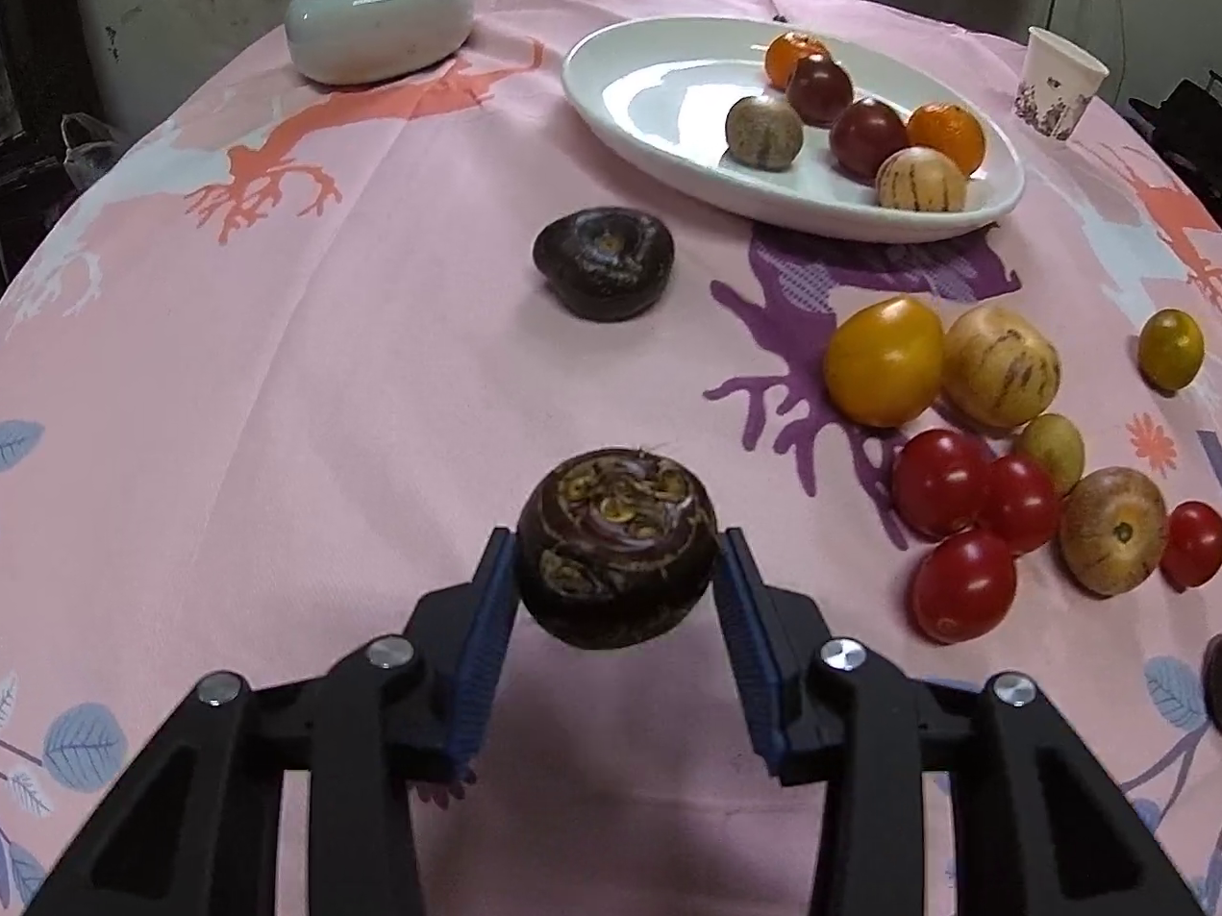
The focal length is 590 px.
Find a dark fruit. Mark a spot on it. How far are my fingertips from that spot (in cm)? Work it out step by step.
Where the fingertips would meet: at (612, 544), depth ≈ 13.1 cm
Dark fruit: at (616, 533), depth ≈ 10.7 cm
Ahead = object depth - fingertip depth = 10.7 - 13.1 = -2.4 cm
Right of the fingertips ≈ 0.1 cm
Down from the fingertips ≈ -0.8 cm
Straight-line distance = √(ahead² + right² + down²) = √((-2.4)² + 0.1² + (-0.8)²) = 2.5 cm
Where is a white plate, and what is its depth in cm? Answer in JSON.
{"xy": [654, 86], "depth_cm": 31.1}
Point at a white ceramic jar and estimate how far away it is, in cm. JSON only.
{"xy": [386, 8], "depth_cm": 29.7}
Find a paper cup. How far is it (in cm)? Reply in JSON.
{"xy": [1059, 78], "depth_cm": 29.6}
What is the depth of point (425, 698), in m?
0.07
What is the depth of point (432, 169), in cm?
25.9
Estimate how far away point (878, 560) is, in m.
0.15
